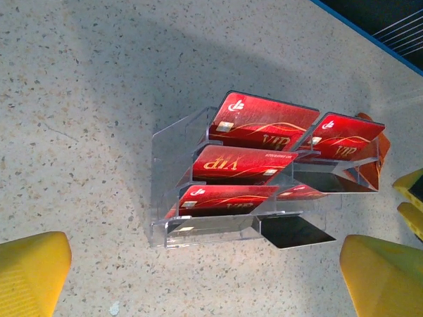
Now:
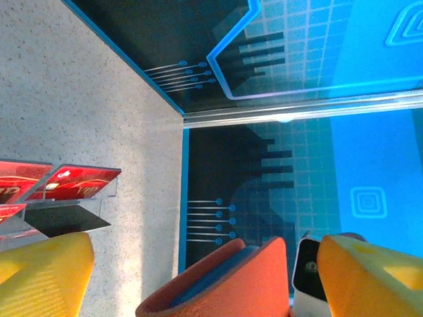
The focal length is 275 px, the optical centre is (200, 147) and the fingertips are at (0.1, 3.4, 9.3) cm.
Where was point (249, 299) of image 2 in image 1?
out of view
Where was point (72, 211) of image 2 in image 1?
[330, 177]
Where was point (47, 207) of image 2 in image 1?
[304, 171]
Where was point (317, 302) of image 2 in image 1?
out of view
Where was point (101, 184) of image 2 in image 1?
[361, 144]
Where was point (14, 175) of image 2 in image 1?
[288, 121]
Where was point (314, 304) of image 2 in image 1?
out of view
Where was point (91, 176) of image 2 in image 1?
[353, 131]
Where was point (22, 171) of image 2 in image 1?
[294, 117]
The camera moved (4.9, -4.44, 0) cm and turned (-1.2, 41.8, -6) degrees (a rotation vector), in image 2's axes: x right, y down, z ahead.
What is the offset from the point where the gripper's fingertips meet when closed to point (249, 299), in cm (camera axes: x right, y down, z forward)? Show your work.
Same point in image 1: out of view, so can't triangulate
Depth ~ 9.5 cm
Right of the camera = (x - centre x) * depth / focal length = (249 - 200) * 9.5 / 275 = 1.7 cm
Down from the camera = (y - centre y) * depth / focal length = (299 - 147) * 9.5 / 275 = 5.3 cm
Offset = (right, down, depth) - fingertips = (1.7, 5.3, 9.5) - (0.1, 3.4, 9.3) = (1.6, 1.9, 0.2) cm
Is that point where the fingertips would close? maybe
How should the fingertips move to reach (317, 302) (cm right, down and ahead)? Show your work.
Same point in image 1: out of view, so can't triangulate
Depth ~ 19.0 cm
Right of the camera ~ 8.2 cm
Down from the camera ~ 10.9 cm
Offset = (right, down, depth) - fingertips = (8.2, 10.9, 19.0) - (0.1, 3.4, 9.3) = (8.1, 7.5, 9.7) cm
Is that point where the fingertips would close? no
